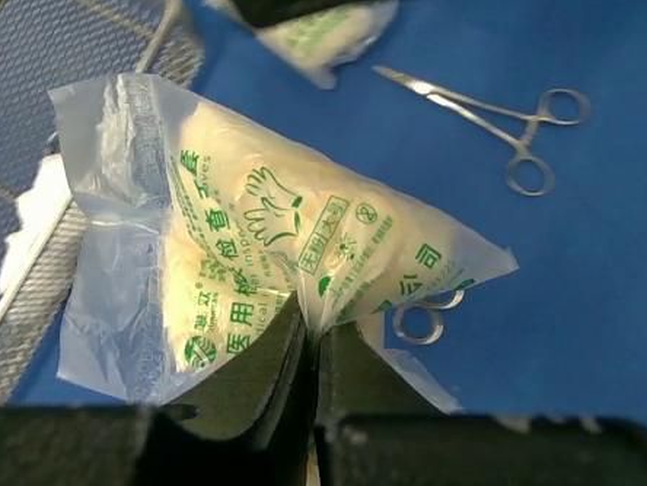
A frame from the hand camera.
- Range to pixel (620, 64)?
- Close to 359 mm.
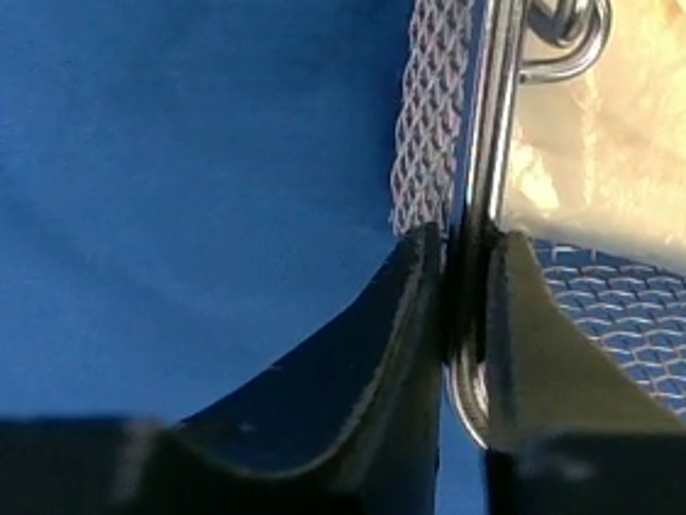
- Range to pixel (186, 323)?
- Close to 211 mm.
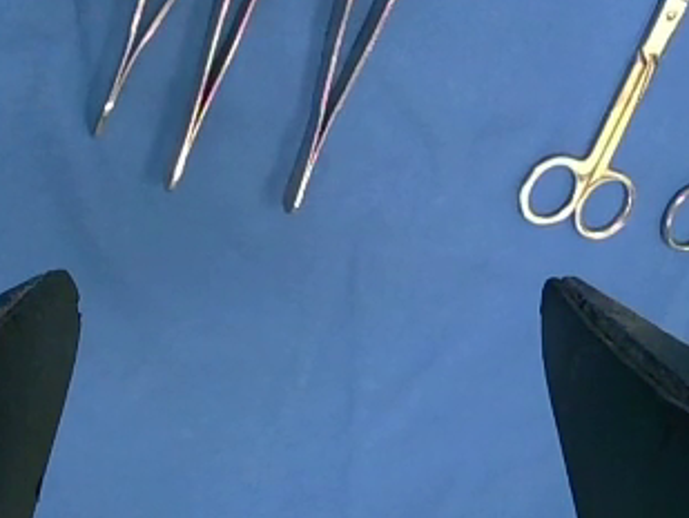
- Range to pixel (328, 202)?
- Close to 296 mm.
